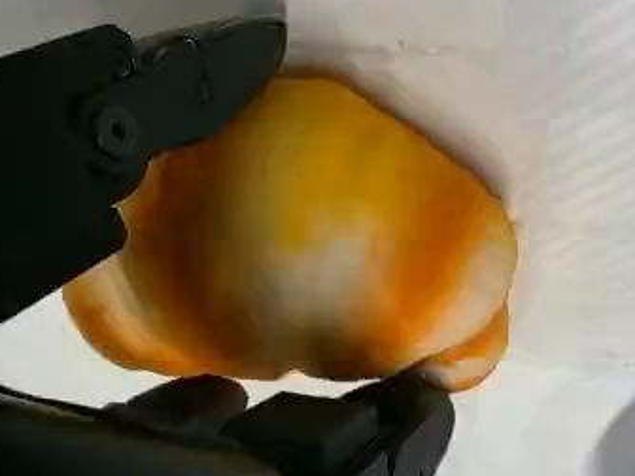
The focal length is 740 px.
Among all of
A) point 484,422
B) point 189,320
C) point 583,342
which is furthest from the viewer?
point 484,422

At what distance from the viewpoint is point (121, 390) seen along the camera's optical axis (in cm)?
26.4

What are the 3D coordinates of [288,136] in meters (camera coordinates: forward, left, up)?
(0.126, 0.005, 0.017)

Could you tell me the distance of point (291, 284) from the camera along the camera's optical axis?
0.444 feet

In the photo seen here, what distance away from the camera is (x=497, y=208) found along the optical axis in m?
0.152

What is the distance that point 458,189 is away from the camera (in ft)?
0.478

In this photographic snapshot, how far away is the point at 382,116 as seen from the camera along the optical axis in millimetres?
141

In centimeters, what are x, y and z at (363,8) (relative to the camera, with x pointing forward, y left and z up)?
(13.5, -0.8, 4.0)

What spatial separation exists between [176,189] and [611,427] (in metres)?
0.157

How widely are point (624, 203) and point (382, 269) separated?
0.056m

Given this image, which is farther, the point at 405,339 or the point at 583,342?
the point at 583,342

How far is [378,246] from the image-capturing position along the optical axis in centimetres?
13.5

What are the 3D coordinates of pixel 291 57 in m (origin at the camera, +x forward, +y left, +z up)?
(0.144, 0.005, 0.034)

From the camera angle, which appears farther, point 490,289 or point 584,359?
point 584,359

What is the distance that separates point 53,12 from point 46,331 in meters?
0.127

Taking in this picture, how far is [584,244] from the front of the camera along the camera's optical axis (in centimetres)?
16.5

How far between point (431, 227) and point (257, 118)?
39mm

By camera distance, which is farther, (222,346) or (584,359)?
(584,359)

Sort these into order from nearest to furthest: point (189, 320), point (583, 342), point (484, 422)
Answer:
1. point (189, 320)
2. point (583, 342)
3. point (484, 422)

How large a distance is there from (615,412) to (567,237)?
76 millimetres

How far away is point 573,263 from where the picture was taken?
170 millimetres

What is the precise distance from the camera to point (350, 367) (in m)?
0.136
